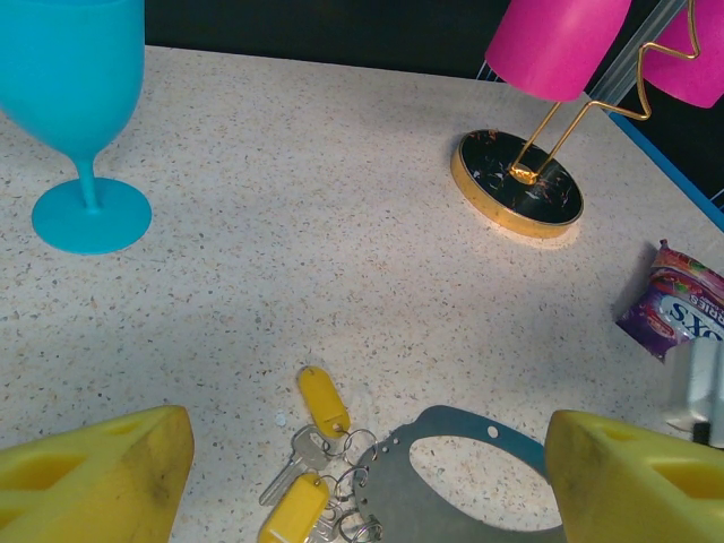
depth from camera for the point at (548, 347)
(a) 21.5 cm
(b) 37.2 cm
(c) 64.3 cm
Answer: (b)
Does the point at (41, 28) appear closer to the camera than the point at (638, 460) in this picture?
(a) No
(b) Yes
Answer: (a)
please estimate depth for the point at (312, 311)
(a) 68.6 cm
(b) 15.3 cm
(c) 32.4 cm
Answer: (c)
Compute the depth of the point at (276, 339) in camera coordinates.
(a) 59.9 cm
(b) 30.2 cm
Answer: (b)
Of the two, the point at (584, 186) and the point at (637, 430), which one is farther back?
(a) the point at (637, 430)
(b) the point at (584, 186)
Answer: (b)
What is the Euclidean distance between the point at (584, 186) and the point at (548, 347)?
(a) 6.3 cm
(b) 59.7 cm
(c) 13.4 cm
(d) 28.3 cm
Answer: (d)
